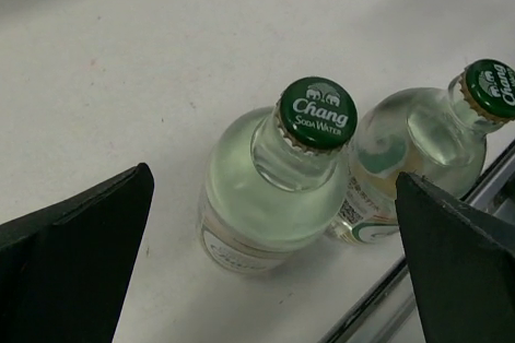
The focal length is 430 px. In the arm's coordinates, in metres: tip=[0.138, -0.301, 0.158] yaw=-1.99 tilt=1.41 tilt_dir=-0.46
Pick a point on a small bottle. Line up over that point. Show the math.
Small bottle: at (274, 188)
Spot straight below the gripper: (251, 210)
Offset right in the picture ≈ 0.006 m
Offset up in the picture ≈ 0.005 m
Picture right, in the arm's axes = (cos(yaw), sin(yaw)) = (cos(-1.99), sin(-1.99)) = (-0.407, -0.913)
Picture up, in the arm's axes = (-sin(yaw), cos(yaw)) = (0.913, -0.407)
Move = offset right × picture right + offset up × picture up = 0.006 × (-0.407, -0.913) + 0.005 × (0.913, -0.407) = (0.002, -0.008) m
Target = tip + move = (0.138, -0.301) + (0.002, -0.008) = (0.140, -0.309) m
Length of the move = √(0.002² + (-0.008)²) = 0.008 m
Lined up before moving (within 0.02 m)? 0.008 < 0.02, so yes
